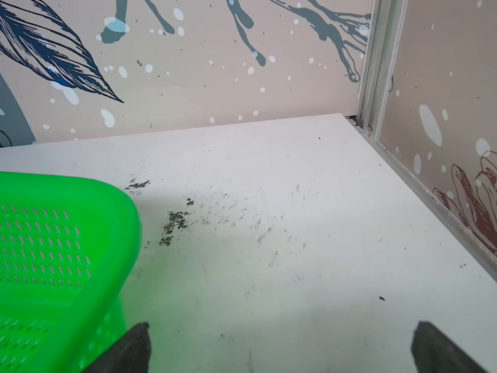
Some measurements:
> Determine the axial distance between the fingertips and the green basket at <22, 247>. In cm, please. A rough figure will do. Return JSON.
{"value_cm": 9}
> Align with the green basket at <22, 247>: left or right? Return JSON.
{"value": "left"}
